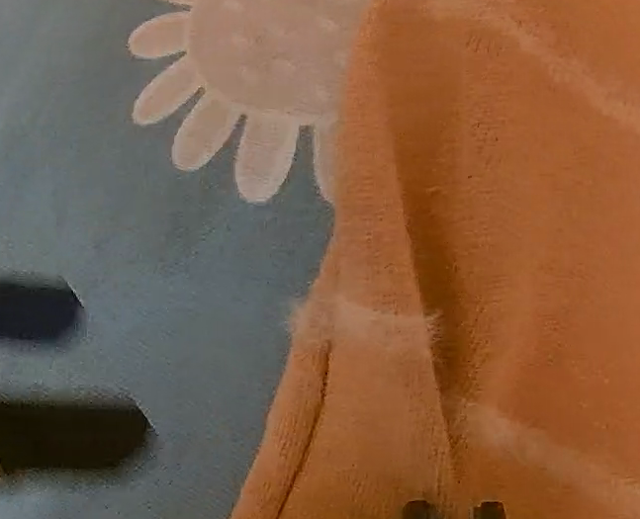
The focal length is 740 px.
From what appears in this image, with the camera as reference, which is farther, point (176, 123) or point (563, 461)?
point (176, 123)

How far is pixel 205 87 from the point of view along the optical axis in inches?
9.81

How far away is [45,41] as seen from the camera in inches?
11.05

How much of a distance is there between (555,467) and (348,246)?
69 mm

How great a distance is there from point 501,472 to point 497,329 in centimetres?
3.1

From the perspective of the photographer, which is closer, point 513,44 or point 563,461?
point 563,461

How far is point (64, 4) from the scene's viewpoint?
28.4cm

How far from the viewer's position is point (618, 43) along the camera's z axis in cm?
16.8

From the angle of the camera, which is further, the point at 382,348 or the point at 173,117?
the point at 173,117

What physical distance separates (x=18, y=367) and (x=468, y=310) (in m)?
0.16

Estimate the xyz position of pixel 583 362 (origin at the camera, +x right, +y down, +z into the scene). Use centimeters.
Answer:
(5.6, 2.2, 15.2)

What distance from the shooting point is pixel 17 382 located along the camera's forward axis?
0.784ft

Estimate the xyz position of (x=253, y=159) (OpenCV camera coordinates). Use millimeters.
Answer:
(-21, -31, 233)

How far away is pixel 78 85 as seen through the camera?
10.53 inches

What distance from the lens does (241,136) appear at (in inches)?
9.35

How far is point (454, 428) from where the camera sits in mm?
158
